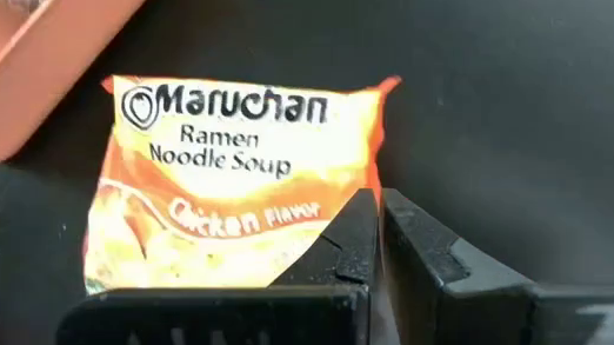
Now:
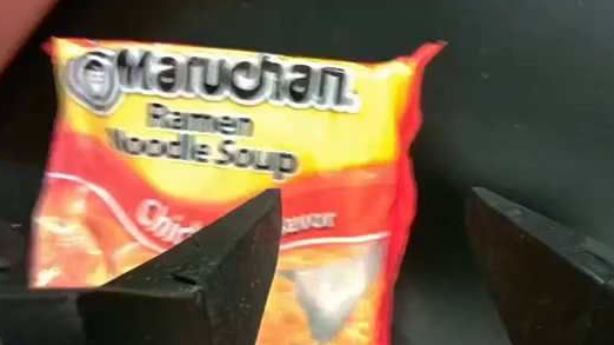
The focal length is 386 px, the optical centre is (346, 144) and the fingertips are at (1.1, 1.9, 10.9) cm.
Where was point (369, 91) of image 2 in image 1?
[345, 113]
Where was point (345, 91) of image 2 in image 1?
[327, 113]
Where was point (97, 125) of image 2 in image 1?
[141, 141]
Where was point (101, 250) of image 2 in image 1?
[137, 240]
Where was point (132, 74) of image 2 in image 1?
[169, 103]
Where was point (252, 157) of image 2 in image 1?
[257, 163]
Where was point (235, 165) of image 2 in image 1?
[245, 170]
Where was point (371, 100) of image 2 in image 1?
[346, 120]
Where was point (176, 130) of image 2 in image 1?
[201, 145]
